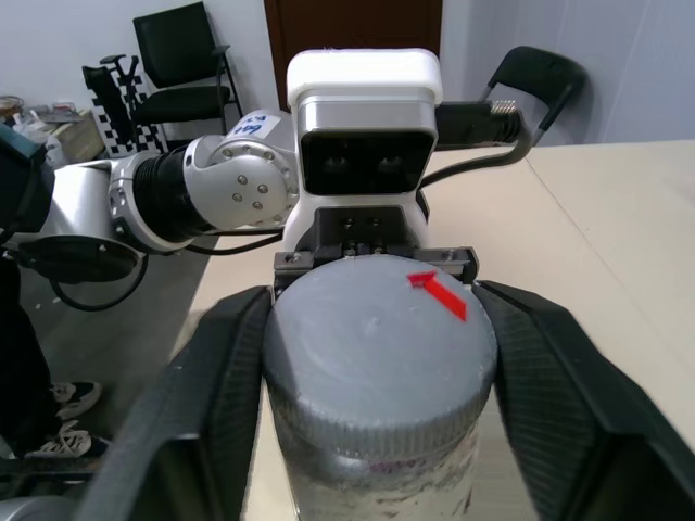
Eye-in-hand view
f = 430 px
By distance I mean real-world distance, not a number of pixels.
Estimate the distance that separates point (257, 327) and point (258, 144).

6.5 in

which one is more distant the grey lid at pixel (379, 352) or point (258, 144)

Point (258, 144)

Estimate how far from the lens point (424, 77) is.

4.9 in

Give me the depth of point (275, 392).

3.2 in

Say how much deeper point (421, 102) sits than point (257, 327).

1.7 in

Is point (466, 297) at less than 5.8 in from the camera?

Yep

